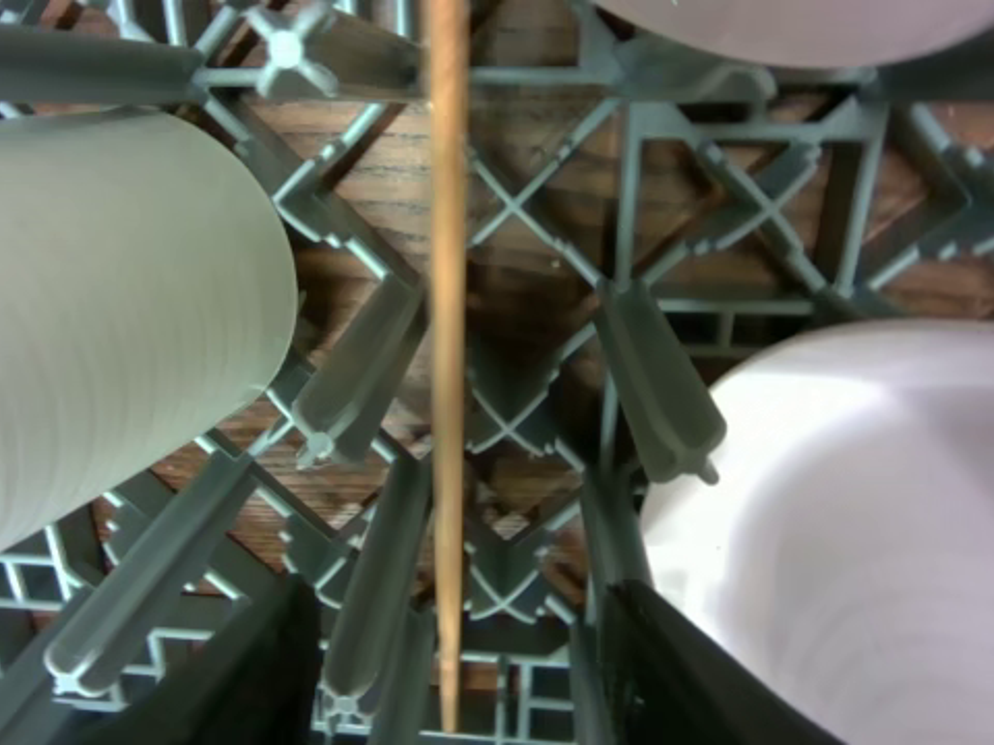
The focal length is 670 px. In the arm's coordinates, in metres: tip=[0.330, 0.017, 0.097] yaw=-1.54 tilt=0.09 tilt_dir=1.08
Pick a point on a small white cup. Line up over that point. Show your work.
Small white cup: pixel (9, 354)
Where the gripper would land: (482, 395)
Gap right in the image ≈ -0.056 m
Gap up in the image ≈ 0.038 m
Image right, in the arm's axes = (cos(yaw), sin(yaw)) = (cos(-1.54), sin(-1.54)) = (0.031, -1.000)
Image up, in the arm's axes = (-sin(yaw), cos(yaw)) = (1.000, 0.031)
Move = gap right * image right + gap up * image up = -0.056 * (0.031, -1.000) + 0.038 * (1.000, 0.031) = (0.036, 0.057) m
New position = tip + move = (0.330, 0.017) + (0.036, 0.057) = (0.366, 0.074) m
Length of the move = sqrt(0.036^2 + 0.057^2) = 0.067 m
Already lined up (within 0.02 m)? 0.067 >= 0.02, so no
